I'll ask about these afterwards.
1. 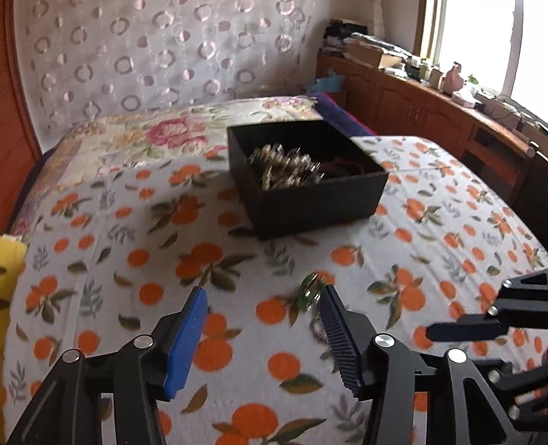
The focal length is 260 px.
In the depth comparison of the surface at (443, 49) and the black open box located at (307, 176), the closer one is the black open box located at (307, 176).
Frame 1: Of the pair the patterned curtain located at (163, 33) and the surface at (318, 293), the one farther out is the patterned curtain located at (163, 33).
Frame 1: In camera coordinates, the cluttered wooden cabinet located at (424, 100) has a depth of one thousand one hundred ninety millimetres.
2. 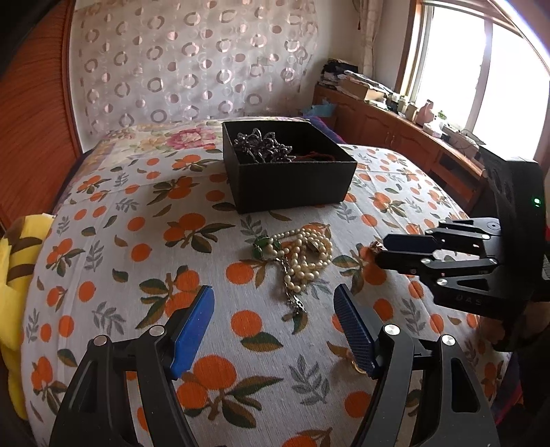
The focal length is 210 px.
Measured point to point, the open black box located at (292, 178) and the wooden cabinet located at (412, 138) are one thousand four hundred four millimetres apart.
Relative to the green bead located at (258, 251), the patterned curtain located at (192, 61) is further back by one thousand one hundred fifteen millimetres.
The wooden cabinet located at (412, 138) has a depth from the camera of one thousand eighty-eight millimetres.
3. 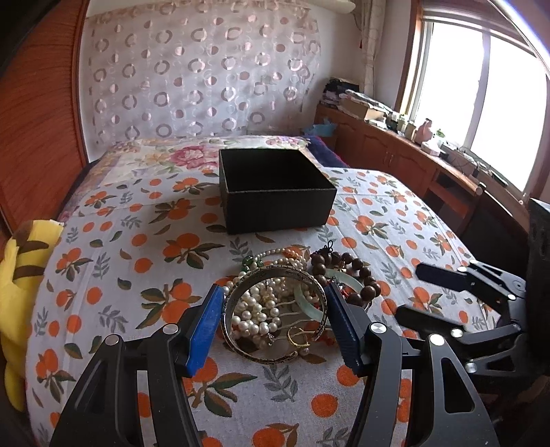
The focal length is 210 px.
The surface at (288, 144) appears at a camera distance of one thousand two hundred ninety-three millimetres.
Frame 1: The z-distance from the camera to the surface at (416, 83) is one thousand three hundred one millimetres.
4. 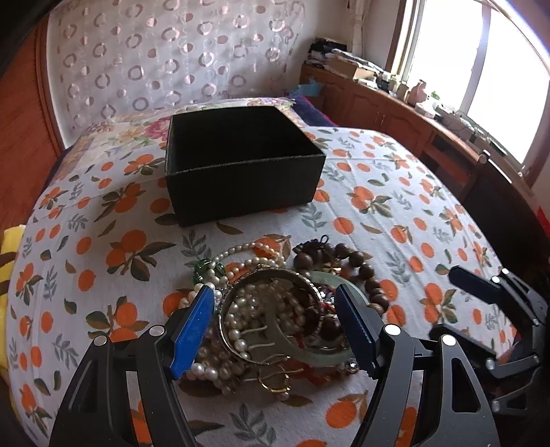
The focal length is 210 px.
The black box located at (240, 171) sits one hundred forty-five millimetres from the camera.
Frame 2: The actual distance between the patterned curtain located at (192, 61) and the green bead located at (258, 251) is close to two thousand ten millimetres.
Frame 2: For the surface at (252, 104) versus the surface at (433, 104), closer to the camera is the surface at (433, 104).
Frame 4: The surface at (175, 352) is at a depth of sixty-five millimetres.
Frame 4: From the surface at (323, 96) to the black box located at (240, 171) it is one thousand nine hundred twenty-eight millimetres.
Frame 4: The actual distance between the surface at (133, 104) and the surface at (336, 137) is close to one thousand nine hundred sixty-five millimetres.
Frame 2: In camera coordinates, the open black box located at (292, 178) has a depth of one hundred ninety-five millimetres.
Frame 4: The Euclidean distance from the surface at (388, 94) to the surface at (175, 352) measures one thousand seven hundred seventy-three millimetres.
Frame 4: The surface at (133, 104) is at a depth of one thousand three hundred fifteen millimetres.
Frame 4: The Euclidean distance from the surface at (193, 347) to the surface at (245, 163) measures one hundred eighteen millimetres.
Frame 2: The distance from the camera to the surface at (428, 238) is one hundred fifty-eight millimetres.
